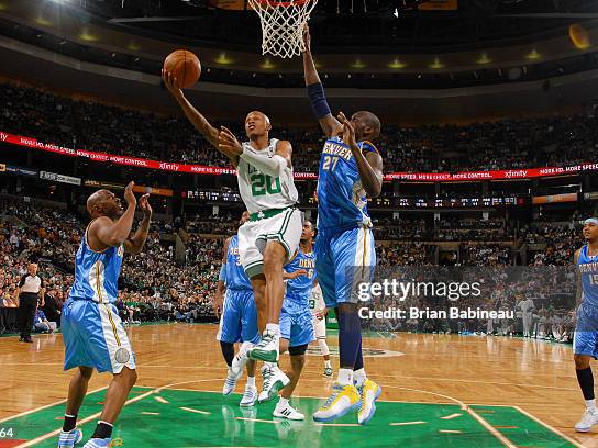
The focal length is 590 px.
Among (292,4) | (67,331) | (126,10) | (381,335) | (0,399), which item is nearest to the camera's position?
(67,331)

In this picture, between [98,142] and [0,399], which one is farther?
[98,142]

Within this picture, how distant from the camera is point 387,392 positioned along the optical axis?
809 cm

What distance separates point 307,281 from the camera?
7.52 m

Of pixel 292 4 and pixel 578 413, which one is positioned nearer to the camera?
pixel 578 413

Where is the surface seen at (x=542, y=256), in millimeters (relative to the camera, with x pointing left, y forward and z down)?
(-13180, 32314, 1756)

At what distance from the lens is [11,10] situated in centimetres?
3016

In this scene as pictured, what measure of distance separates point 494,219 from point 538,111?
7.87m

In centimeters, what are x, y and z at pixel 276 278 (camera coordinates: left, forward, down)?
(19, 495, 46)

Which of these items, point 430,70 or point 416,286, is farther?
point 430,70

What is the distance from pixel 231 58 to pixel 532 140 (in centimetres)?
1988

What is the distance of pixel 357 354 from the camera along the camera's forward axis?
4794 mm

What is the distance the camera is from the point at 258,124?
18.0 ft

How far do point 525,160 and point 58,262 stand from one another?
2759 centimetres

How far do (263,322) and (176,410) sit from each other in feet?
6.25

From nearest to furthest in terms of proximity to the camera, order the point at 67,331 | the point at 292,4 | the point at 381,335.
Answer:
1. the point at 67,331
2. the point at 292,4
3. the point at 381,335

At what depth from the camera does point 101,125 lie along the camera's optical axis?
3581 cm

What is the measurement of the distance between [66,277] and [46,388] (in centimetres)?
1808

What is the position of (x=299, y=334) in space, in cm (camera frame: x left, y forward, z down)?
(-1, 689, 129)

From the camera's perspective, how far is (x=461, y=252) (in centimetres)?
3622

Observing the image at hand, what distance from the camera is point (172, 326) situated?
913 inches

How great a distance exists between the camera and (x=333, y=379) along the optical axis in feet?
31.2

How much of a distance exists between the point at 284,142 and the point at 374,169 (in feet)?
3.90
